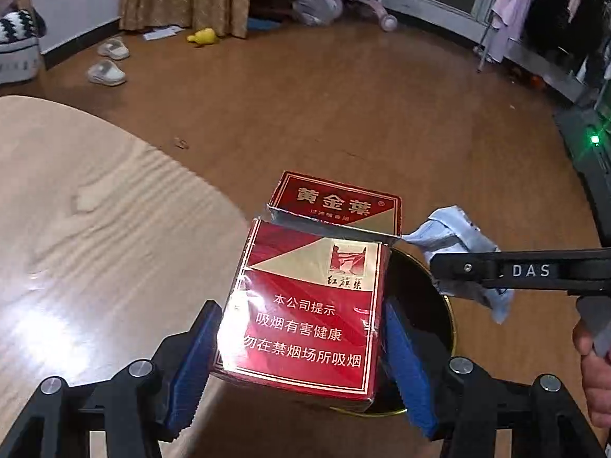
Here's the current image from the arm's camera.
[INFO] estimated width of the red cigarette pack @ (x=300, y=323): 53 mm
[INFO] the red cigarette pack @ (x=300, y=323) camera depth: 105 mm
